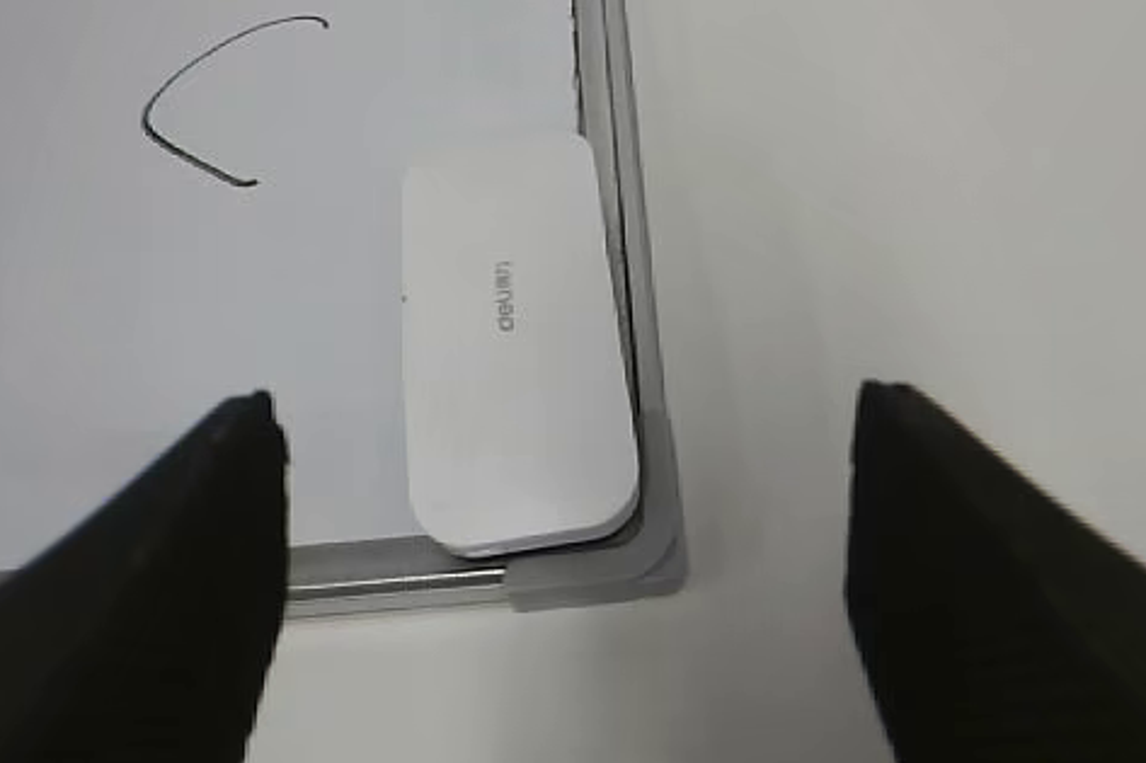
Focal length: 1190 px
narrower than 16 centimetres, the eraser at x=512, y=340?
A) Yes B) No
A
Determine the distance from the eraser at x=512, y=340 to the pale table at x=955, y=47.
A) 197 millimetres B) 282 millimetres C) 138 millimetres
A
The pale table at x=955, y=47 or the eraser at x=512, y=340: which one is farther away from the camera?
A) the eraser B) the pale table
B
